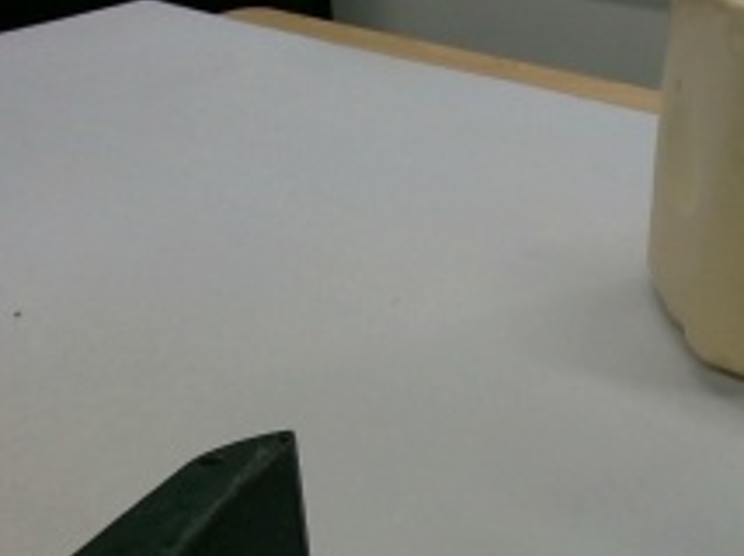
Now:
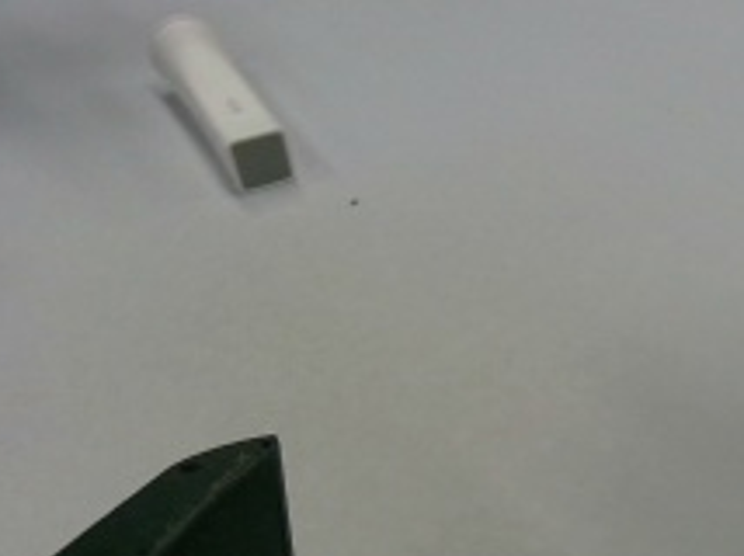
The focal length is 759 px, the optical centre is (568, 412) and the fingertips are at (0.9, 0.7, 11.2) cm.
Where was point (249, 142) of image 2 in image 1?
out of view
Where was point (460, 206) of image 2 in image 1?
[120, 302]
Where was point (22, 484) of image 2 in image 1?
out of view
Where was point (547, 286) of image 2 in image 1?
[194, 356]
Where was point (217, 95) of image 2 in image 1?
out of view
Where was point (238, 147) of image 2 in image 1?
out of view
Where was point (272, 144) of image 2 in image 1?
out of view
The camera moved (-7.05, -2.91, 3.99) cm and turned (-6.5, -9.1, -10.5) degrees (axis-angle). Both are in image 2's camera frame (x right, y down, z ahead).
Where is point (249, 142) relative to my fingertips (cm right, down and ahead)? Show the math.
In image 1: out of view, so can't triangulate
Depth ~ 24.0 cm
Right of the camera = (x - centre x) * depth / focal length = (249 - 568) * 24.0 / 759 = -10.1 cm
Down from the camera = (y - centre y) * depth / focal length = (142 - 412) * 24.0 / 759 = -8.5 cm
Offset = (right, down, depth) - fingertips = (-10.1, -8.5, 24.0) - (0.9, 0.7, 11.2) = (-11.0, -9.2, 12.8) cm
If I closed now, would that point be between the fingertips? no
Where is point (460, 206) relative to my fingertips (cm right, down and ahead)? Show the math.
In image 1: (120, 302)
Lens distortion: small
Without the rotation = (120, 302) rotated by (6.5, 9.1, 10.5) degrees = (293, 158)
Shift in x = 293 - 460 = -167 px
Pixels from centre = 293 - 568 = -275 px
Depth = (focal length * move right - pixels from centre * move ahead) / shift = (759 * (-7.05) - (-275) * 3.99) / (-167) = (-5350.95 - (-1097.25)) / (-167) = -4253.7 / (-167) = 25.5 cm
Right of the camera = (x - centre x) * depth / focal length = (460 - 568) * 25.5 / 759 = -3.6 cm
Down from the camera = (y - centre y) * depth / focal length = (206 - 412) * 25.5 / 759 = -6.9 cm
Offset = (right, down, depth) - fingertips = (-3.6, -6.9, 25.5) - (0.9, 0.7, 11.2) = (-4.5, -7.6, 14.3) cm
If I closed now, would that point be between the fingertips? no
